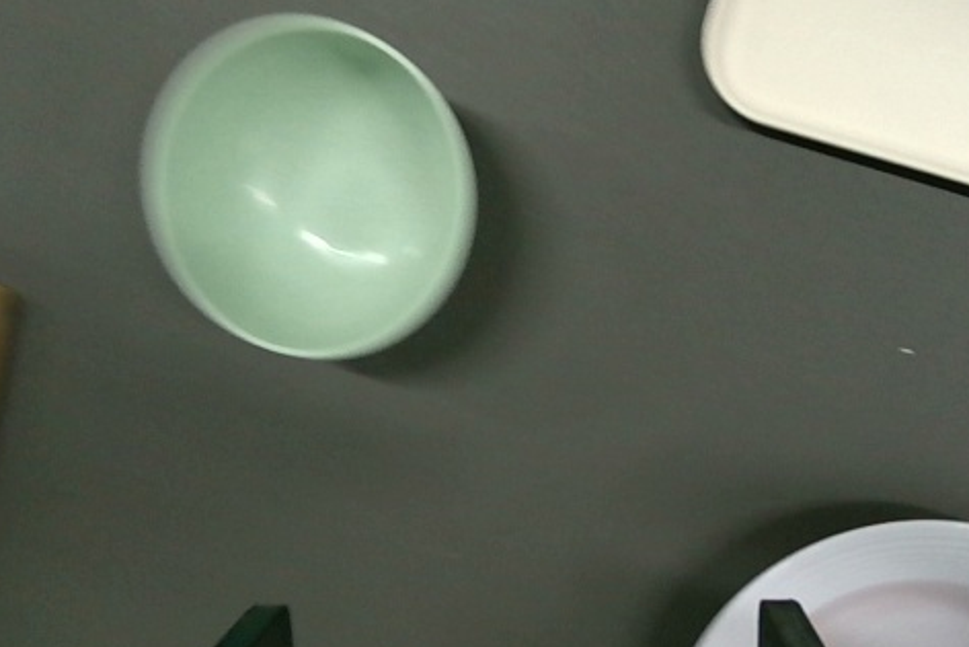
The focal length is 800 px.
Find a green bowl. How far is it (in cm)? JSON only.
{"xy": [311, 189], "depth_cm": 37.1}
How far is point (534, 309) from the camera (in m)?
0.37
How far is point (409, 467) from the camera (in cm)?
39.1
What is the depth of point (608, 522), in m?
0.39
